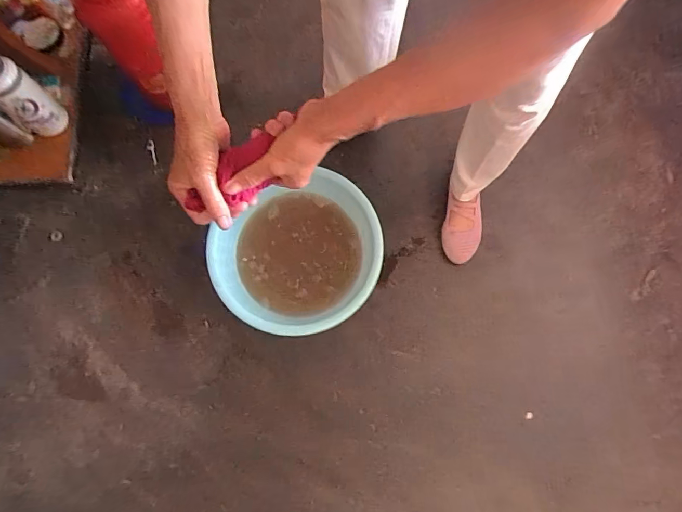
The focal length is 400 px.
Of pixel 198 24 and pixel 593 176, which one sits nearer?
pixel 198 24

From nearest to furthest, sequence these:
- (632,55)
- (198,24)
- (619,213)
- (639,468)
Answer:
(198,24) < (639,468) < (619,213) < (632,55)

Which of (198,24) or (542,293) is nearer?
(198,24)

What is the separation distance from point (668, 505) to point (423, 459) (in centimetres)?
51.4

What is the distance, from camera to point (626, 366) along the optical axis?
0.877 meters

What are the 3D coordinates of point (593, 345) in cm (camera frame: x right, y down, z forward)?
(58.1, 20.6, 88.8)

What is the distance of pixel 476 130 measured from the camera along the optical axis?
738mm

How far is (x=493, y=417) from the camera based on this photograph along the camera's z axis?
861mm

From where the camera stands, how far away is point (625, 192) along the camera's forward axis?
96.8 cm

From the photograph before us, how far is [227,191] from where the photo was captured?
42.6 cm

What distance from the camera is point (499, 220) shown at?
977mm

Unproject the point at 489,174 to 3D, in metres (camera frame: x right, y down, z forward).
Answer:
(0.310, -0.169, 0.813)

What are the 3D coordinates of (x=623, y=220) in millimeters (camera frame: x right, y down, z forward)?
(701, -87, 956)

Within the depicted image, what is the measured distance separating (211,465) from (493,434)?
59.9 centimetres

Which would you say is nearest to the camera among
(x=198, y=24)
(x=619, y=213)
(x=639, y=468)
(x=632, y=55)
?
(x=198, y=24)

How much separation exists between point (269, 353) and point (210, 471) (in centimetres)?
26.2

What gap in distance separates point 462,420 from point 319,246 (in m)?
0.499

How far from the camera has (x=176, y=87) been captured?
0.399 metres

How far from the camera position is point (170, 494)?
0.818 m

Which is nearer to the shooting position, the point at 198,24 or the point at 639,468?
the point at 198,24

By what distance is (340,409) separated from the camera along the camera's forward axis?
883 mm

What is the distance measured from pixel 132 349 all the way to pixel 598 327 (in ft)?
3.439

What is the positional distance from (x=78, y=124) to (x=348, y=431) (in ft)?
3.002
